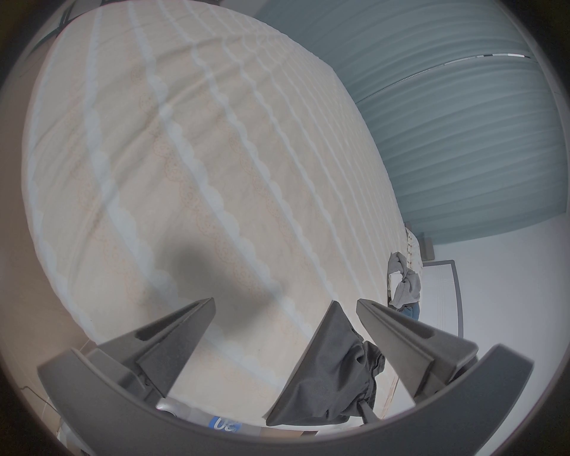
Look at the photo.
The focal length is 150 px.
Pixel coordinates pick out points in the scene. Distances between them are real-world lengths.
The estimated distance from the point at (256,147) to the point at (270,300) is 18.4cm.
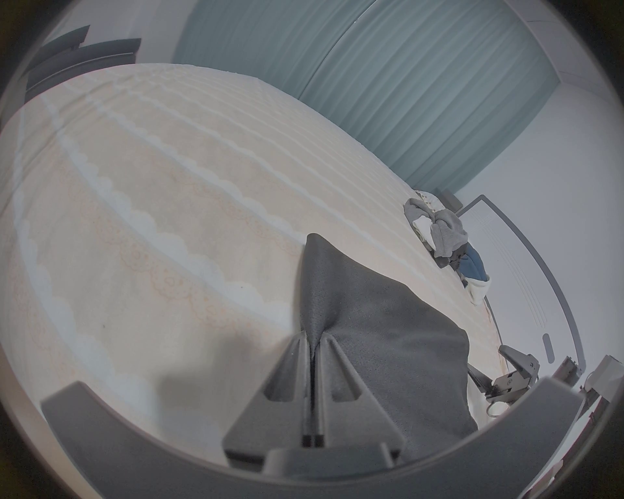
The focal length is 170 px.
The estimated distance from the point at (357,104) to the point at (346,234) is 148.4cm.
